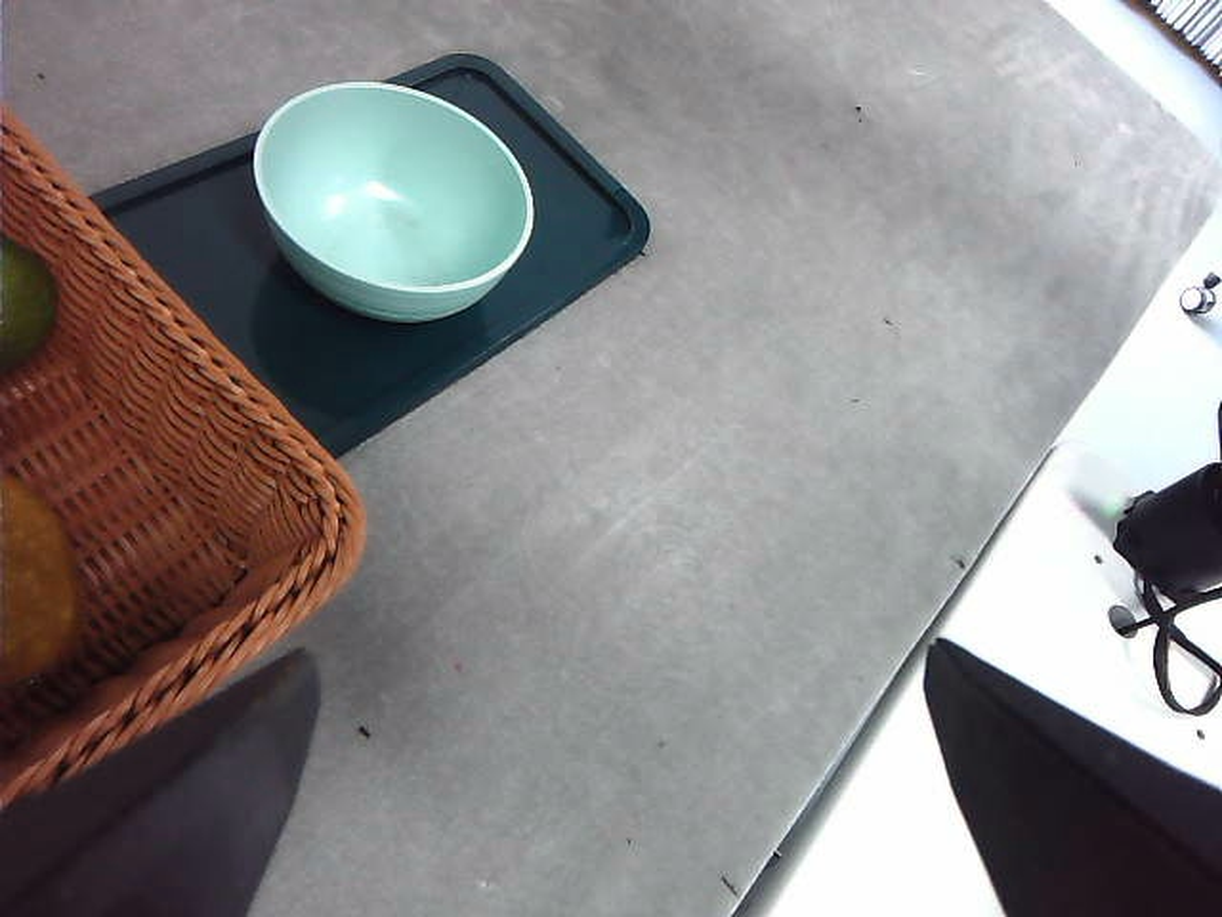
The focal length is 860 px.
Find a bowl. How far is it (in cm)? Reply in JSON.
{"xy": [396, 201], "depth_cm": 44.4}
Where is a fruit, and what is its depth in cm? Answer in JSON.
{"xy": [27, 285], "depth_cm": 31.5}
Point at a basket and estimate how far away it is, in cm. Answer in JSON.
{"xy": [214, 524], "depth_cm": 33.9}
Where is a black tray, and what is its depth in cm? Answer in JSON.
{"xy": [346, 371], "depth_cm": 39.6}
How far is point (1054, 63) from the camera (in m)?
0.80
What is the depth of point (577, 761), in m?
0.35
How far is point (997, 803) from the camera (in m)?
0.10
